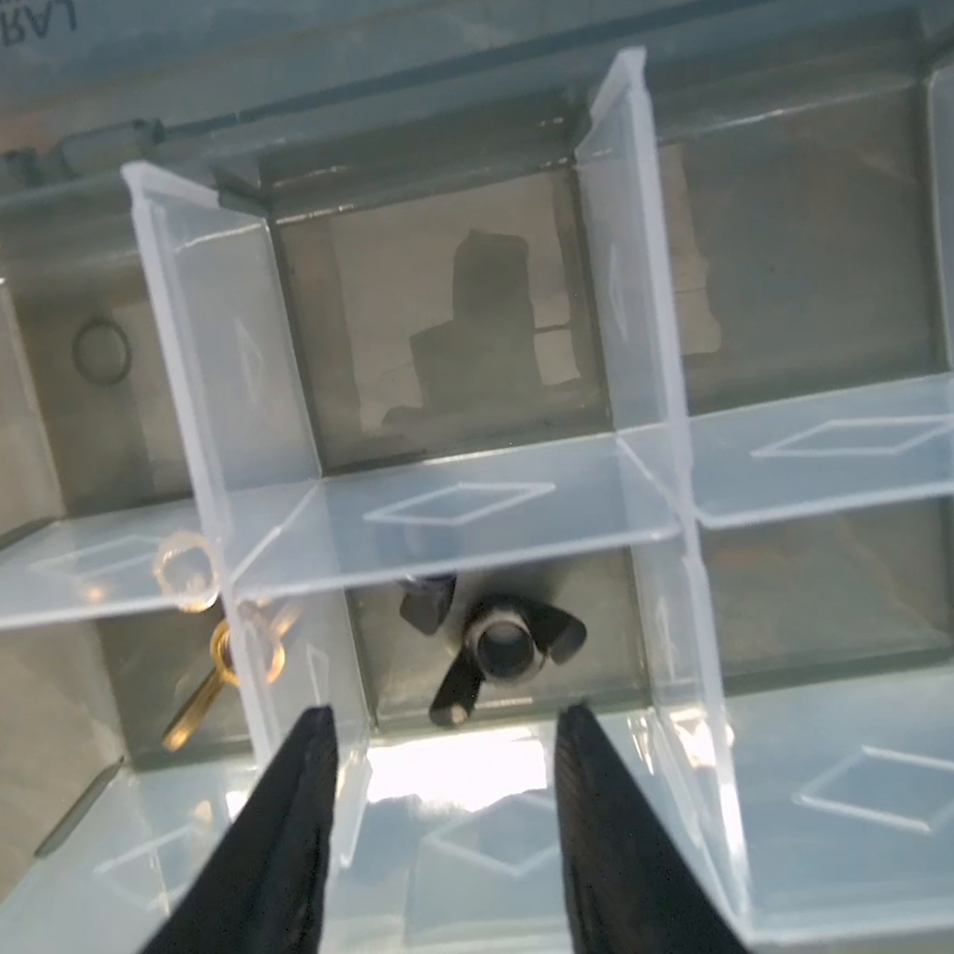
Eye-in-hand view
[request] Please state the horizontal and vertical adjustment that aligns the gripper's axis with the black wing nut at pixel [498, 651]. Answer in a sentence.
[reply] You'd move 1.1 centimeters to the right and 3.1 centimeters down.
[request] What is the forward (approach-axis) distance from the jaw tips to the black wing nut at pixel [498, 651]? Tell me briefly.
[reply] 4.5 centimeters ahead.
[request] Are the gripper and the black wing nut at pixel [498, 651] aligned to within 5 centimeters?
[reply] Yes
